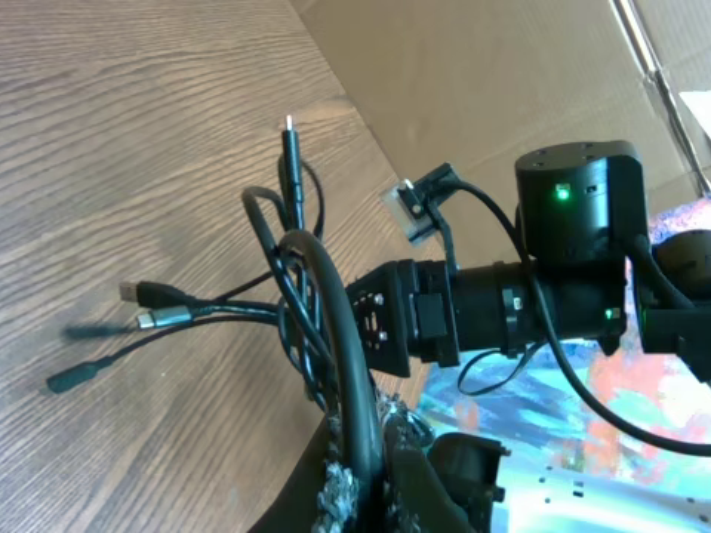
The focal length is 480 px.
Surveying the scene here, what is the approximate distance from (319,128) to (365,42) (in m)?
0.197

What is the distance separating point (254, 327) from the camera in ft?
1.641

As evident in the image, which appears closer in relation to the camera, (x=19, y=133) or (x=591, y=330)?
(x=591, y=330)

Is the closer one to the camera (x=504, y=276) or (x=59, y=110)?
(x=504, y=276)

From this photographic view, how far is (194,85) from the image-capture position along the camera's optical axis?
0.564 meters

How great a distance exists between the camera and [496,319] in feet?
0.992

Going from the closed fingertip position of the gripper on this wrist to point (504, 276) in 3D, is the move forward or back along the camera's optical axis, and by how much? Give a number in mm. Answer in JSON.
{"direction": "forward", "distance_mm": 212}

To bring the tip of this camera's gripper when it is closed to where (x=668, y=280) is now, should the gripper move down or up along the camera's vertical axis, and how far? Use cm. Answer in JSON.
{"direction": "up", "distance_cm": 2.6}

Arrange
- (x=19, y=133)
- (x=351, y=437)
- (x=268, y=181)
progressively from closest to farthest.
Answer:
(x=351, y=437)
(x=19, y=133)
(x=268, y=181)

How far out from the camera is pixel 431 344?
0.947 feet

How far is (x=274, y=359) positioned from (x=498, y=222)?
0.548 m

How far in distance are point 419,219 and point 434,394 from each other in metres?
0.920

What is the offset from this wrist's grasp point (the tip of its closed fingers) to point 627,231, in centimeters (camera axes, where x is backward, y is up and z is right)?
(-18.0, 5.4, 15.7)

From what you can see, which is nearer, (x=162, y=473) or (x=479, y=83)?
(x=162, y=473)

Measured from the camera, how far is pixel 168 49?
0.551 m

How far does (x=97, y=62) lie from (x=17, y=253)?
21.9cm

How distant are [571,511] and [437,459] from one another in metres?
0.116

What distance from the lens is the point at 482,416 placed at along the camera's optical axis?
114.1cm

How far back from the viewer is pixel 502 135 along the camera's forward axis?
0.806 metres

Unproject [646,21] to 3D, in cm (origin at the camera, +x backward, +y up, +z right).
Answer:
(-66.1, 34.8, 41.3)

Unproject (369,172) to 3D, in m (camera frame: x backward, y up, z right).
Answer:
(-0.824, 0.161, 0.025)

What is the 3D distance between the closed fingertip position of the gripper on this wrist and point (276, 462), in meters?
0.404

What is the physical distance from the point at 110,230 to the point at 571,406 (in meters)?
0.983

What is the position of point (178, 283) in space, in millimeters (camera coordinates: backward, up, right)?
(-450, -16, -163)

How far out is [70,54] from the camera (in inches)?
17.67

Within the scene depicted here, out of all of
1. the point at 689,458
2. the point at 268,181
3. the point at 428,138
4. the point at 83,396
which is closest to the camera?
the point at 83,396

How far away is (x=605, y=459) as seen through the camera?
3.486ft
